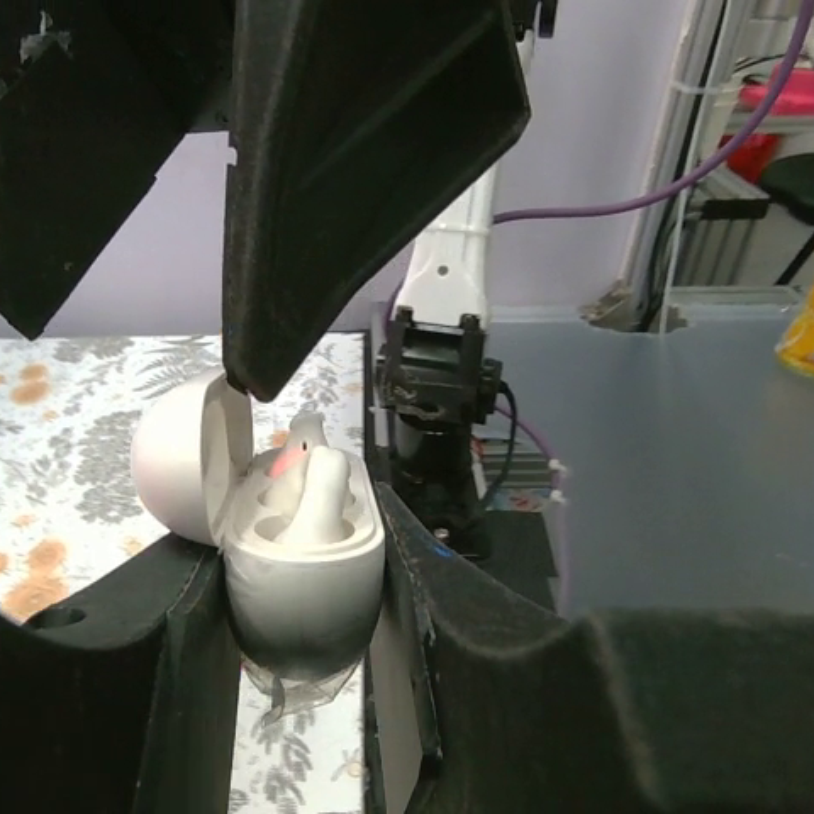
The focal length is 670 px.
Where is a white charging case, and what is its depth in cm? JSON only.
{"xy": [306, 597], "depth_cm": 8.9}
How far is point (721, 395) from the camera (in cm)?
63.1
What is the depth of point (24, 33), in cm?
15.6
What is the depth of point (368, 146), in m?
0.119
